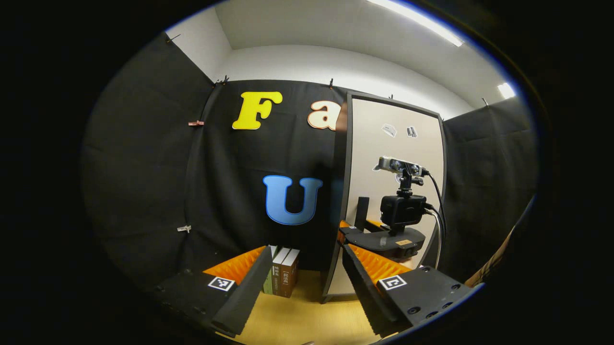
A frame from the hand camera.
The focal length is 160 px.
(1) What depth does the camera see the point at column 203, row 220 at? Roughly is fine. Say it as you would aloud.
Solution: Seven hundred twenty-three millimetres
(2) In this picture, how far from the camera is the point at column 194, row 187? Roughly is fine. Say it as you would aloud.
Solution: Seven hundred twenty-six millimetres
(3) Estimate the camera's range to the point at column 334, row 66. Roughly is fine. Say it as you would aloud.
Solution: Nine hundred eighty-eight millimetres
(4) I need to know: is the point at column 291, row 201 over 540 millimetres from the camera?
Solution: Yes
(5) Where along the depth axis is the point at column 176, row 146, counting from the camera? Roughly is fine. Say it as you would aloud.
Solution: Six hundred twelve millimetres
